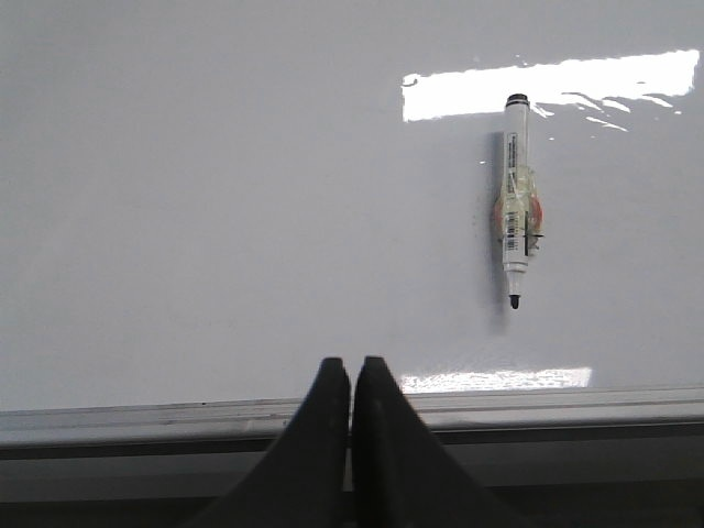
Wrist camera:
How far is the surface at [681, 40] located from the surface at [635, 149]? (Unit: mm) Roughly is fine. ~95 millimetres
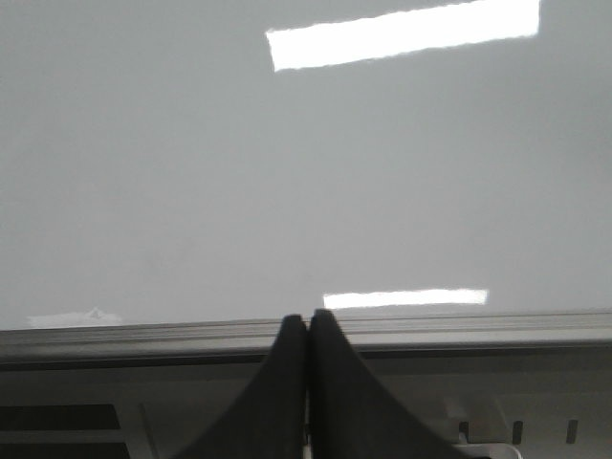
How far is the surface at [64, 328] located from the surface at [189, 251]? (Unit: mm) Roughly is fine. ~98 millimetres
